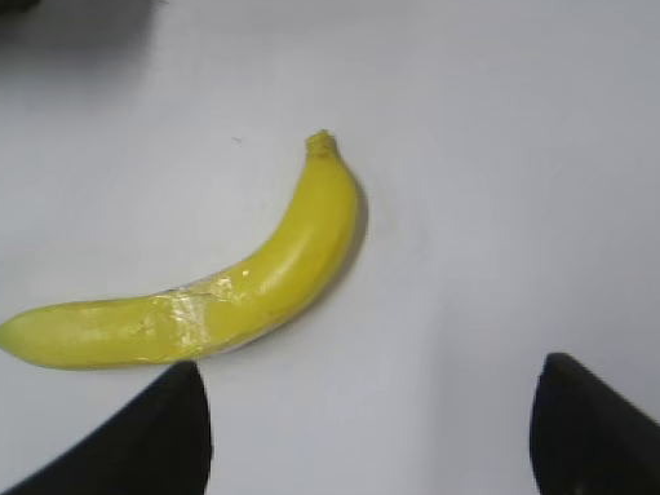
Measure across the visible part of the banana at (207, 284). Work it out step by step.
Physical size: about 15.6 cm
Edge pixels: (68, 369), (362, 191)
Apparent size = sqrt((362 - 68)^2 + (369 - 191)^2) = 344 px
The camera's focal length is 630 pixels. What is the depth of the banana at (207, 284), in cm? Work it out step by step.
Depth = focal length * physical size / apparent size = 630 * 15.6 / 344 = 28.6 cm
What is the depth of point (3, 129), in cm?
30.8
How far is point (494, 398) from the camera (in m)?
0.304
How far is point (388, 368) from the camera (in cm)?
30.6
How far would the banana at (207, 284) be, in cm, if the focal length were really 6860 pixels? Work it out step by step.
Depth = focal length * physical size / apparent size = 6860 * 15.6 / 344 = 311.1 cm
